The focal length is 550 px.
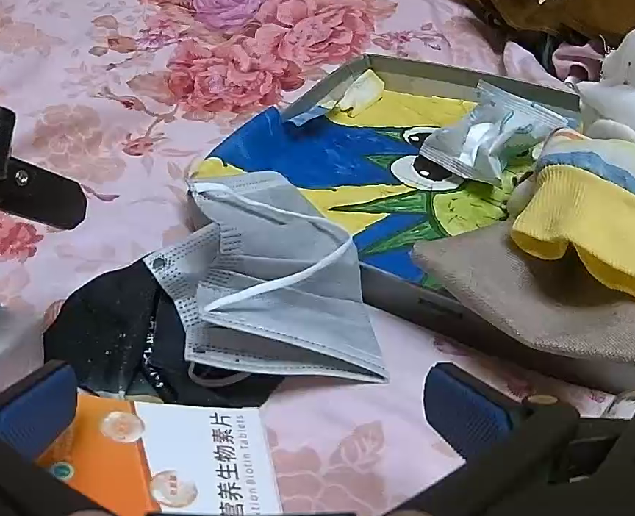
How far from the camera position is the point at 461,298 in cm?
22.7

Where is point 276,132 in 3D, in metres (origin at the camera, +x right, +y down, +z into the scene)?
(-0.029, -0.091, 0.389)

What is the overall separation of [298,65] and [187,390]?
42.0 centimetres

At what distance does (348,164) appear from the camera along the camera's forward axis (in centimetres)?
39.8

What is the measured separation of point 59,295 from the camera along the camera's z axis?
259 millimetres

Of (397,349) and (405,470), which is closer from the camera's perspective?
(405,470)

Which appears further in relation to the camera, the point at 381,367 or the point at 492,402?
the point at 381,367

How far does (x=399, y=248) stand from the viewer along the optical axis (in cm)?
32.6

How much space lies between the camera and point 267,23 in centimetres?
58.7

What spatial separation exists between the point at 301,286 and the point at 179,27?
0.454 meters

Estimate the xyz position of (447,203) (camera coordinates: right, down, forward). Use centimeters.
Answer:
(8.7, -3.6, 35.7)

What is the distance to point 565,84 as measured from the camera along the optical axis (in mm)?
527

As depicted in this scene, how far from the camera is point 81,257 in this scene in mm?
285

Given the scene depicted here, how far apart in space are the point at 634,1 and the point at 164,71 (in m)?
0.489

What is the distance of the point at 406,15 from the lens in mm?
613

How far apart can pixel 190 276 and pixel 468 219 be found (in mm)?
186

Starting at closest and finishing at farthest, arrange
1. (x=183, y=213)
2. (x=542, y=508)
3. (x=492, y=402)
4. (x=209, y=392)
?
(x=542, y=508), (x=492, y=402), (x=209, y=392), (x=183, y=213)

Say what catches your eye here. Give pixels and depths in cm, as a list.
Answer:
- black cloth [115,320]: 24.3 cm
- yellow sock [604,231]: 21.0 cm
